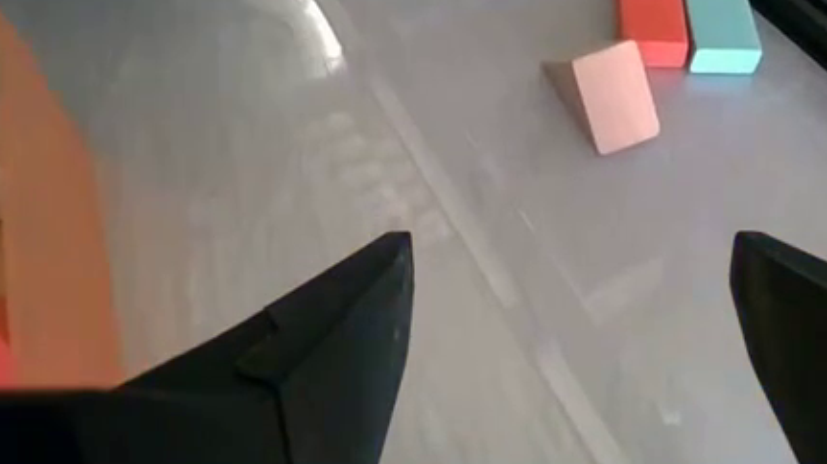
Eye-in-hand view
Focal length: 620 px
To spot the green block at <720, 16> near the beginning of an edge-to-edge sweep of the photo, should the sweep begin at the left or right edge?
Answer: right
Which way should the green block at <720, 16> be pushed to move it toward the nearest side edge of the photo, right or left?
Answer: right
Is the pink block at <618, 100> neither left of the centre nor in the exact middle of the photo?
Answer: yes
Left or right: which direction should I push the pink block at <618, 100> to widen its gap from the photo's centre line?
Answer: right
